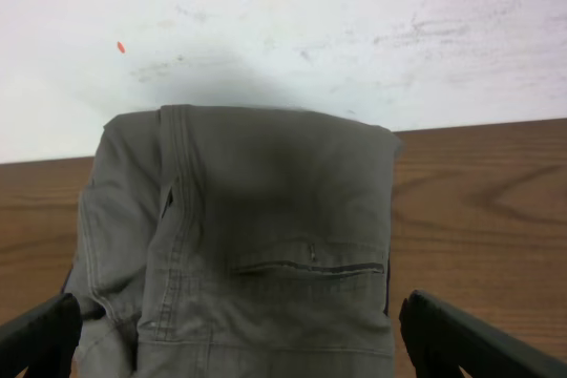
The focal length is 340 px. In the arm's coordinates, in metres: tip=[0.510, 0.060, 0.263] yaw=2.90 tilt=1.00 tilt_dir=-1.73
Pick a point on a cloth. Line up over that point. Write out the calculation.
Cloth: pixel (226, 282)
Spot straight below the gripper: (270, 361)
Error right in the picture ≈ -0.034 m
Error up in the picture ≈ 0.060 m
Picture right, in the arm's axes = (cos(yaw), sin(yaw)) = (cos(2.90), sin(2.90)) = (-0.971, 0.239)
Picture up, in the arm's axes = (-sin(yaw), cos(yaw)) = (-0.239, -0.971)
Move = error right × picture right + error up × picture up = -0.034 × (-0.971, 0.239) + 0.060 × (-0.239, -0.971) = (0.019, -0.066) m
New position = tip + move = (0.510, 0.060) + (0.019, -0.066) = (0.529, -0.006) m
Length of the move = √(0.019² + (-0.066)²) = 0.069 m
Already lined up (within 0.02 m)? 0.069 ≥ 0.02, so no
